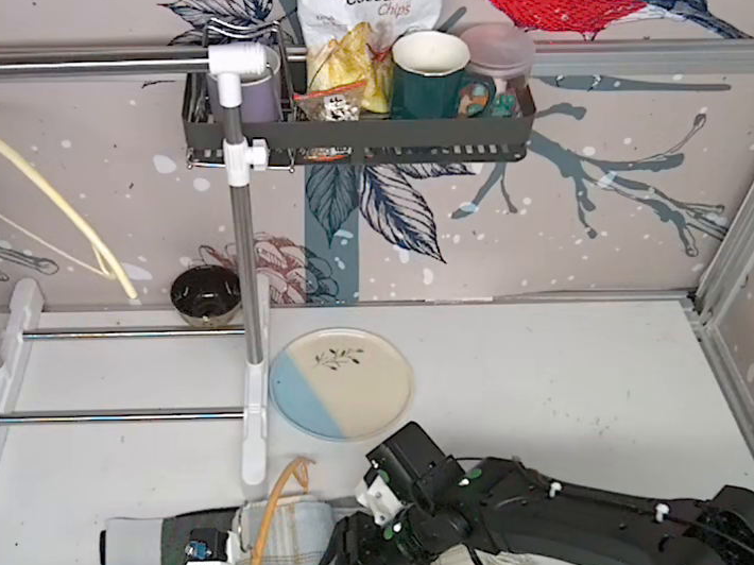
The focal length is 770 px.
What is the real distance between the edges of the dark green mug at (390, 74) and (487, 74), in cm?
10.9
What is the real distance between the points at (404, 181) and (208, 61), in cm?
47.4
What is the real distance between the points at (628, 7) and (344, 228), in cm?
47.8
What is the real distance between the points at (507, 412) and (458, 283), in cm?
25.9
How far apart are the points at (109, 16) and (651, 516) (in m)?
0.809
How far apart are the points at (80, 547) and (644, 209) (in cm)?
96.1
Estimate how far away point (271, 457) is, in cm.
104.1
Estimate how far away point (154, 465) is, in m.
1.052
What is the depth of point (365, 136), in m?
0.889
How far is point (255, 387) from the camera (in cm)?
108.4
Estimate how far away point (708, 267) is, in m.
1.232
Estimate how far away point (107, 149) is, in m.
1.081
